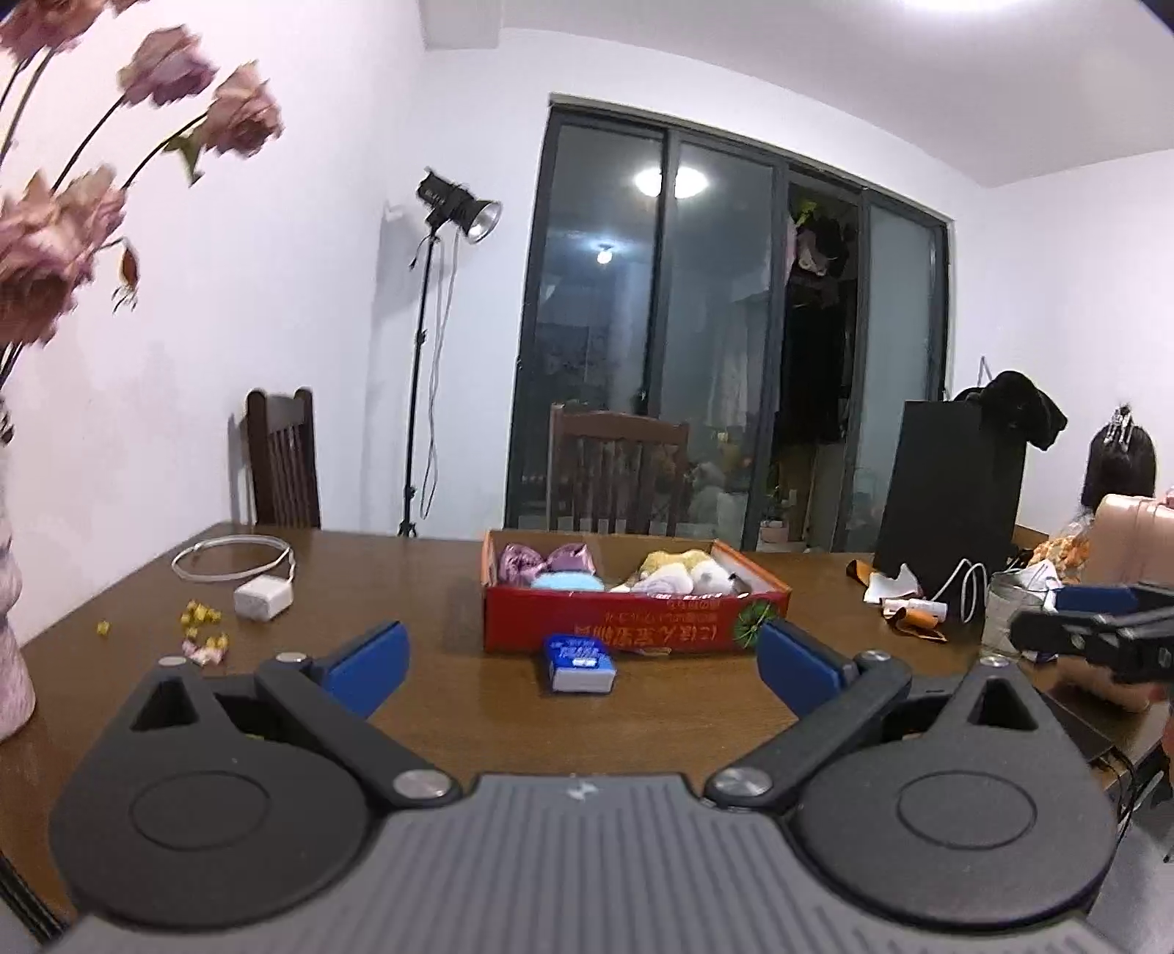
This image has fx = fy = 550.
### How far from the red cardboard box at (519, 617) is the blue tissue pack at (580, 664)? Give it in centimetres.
It comes to 8.5 centimetres.

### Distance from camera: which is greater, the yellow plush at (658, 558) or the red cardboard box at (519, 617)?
Probably the yellow plush.

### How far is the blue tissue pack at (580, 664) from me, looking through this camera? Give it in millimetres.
Around 456 millimetres.

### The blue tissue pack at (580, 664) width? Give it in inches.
Approximately 2.2 inches.

